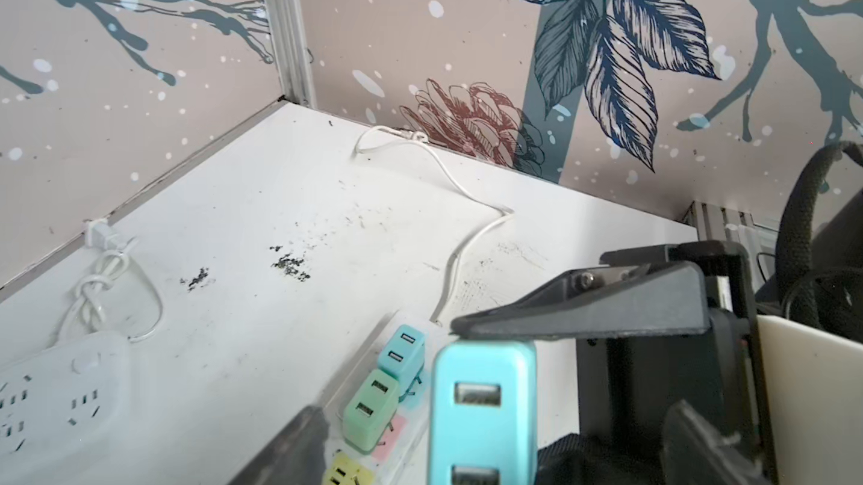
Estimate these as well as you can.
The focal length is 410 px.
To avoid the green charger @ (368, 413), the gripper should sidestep right.
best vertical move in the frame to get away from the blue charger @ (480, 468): up
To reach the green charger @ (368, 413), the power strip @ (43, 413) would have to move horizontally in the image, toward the right.
